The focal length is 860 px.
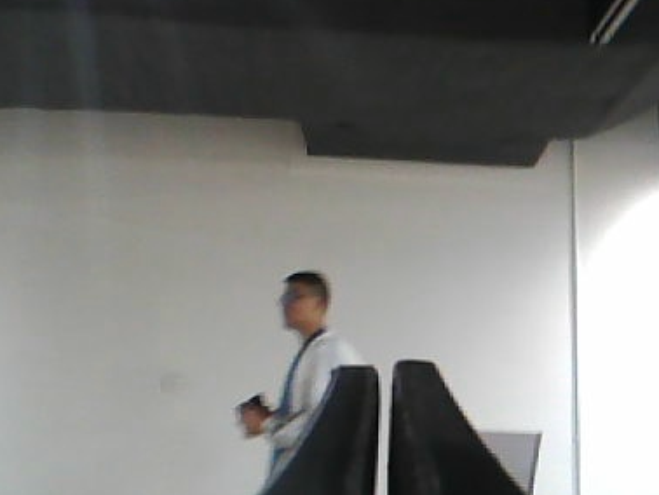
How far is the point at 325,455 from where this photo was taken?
9.6cm

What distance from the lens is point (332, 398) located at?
0.103 m

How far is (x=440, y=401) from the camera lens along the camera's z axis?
0.102 m

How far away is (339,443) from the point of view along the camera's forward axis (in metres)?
0.093

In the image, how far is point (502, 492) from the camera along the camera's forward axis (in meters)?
0.087
